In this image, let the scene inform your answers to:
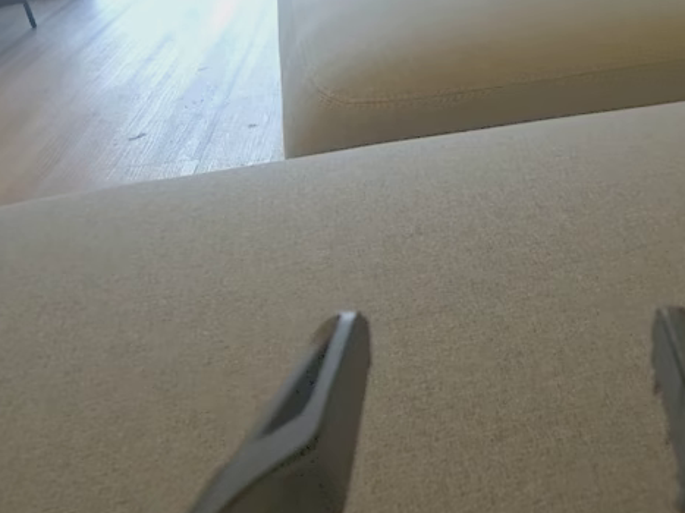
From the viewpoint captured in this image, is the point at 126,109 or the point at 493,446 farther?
the point at 126,109

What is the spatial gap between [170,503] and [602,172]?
0.257 meters

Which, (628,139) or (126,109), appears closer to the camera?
(628,139)

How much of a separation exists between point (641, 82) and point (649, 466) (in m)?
0.524

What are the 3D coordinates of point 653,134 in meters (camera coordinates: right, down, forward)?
(0.179, -0.073, 0.393)

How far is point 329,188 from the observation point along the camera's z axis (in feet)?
1.332

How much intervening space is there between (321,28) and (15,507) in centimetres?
65.3

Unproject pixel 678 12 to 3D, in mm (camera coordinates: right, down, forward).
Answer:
(336, -251, 677)

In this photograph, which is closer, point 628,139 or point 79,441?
point 79,441

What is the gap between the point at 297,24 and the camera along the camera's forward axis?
34.89 inches

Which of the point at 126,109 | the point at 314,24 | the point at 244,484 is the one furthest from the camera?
the point at 126,109

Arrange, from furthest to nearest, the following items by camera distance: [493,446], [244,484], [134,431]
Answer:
[134,431] > [493,446] > [244,484]

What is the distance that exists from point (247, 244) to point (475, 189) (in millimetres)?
117

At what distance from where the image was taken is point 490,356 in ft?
0.841

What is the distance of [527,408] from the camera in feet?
0.763

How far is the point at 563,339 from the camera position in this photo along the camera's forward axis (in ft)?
0.839

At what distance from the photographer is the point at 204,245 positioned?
373mm

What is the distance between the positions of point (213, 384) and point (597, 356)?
0.460ft

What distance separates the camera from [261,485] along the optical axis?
75 millimetres

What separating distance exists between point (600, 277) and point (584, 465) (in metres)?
0.096

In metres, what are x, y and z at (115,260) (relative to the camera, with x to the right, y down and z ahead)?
(-0.107, 0.002, 0.379)

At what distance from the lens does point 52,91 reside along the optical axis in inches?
75.89

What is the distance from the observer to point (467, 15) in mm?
726
